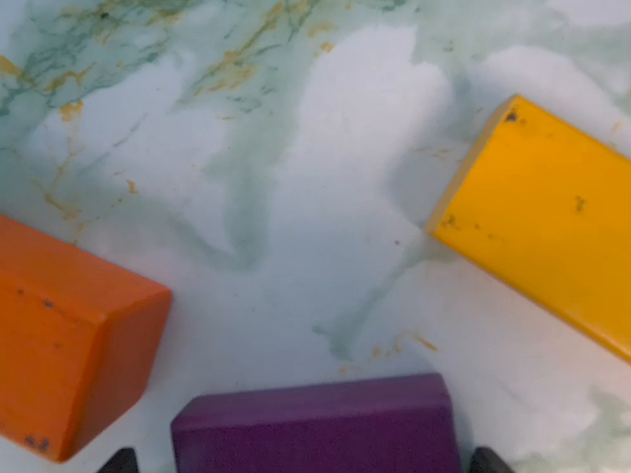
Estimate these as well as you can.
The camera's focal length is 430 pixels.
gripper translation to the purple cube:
Right by 0.6 centimetres; up by 0.6 centimetres; back by 0.4 centimetres.
